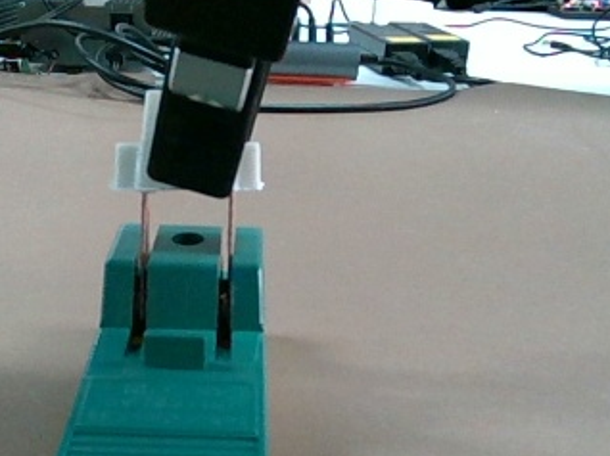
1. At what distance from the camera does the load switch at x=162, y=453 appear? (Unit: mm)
Roughly 145 mm
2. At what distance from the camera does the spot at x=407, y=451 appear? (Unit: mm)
Roughly 199 mm
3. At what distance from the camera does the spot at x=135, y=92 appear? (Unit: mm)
Roughly 547 mm
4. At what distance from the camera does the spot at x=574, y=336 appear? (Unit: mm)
Roughly 266 mm
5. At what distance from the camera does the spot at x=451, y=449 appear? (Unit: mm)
Roughly 202 mm
